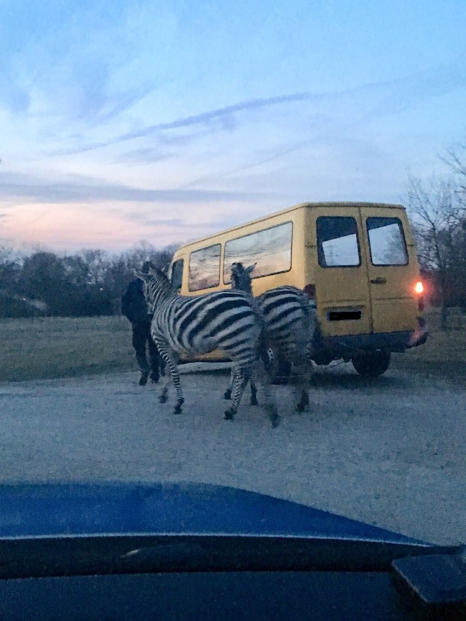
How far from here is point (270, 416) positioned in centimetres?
768

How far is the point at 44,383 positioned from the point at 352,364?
578 centimetres

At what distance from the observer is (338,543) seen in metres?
1.90

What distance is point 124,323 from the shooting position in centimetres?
4091

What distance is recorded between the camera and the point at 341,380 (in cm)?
1162

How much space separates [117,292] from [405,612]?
149 ft

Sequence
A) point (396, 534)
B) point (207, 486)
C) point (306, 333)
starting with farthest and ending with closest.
1. point (306, 333)
2. point (207, 486)
3. point (396, 534)

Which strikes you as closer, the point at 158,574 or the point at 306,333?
the point at 158,574

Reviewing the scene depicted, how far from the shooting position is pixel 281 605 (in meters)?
1.53

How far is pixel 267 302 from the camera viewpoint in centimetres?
853

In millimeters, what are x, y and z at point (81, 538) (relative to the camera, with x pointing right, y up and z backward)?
(-431, -647, -1859)

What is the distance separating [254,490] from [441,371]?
8343 millimetres

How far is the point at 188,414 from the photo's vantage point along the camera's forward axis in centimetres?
853

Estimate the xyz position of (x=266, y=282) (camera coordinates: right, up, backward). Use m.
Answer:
(0.55, 0.46, -10.66)

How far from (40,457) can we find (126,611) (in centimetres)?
496

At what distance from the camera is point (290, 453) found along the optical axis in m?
6.21

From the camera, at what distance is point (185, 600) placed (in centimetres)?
153

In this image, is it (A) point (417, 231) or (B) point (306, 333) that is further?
(A) point (417, 231)

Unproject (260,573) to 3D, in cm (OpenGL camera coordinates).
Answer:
(7, -68, -170)

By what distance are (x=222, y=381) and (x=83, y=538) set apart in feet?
34.5

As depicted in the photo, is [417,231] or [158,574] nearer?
[158,574]

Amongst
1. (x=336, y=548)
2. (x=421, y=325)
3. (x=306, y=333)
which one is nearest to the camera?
(x=336, y=548)

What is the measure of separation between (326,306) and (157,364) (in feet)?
12.6
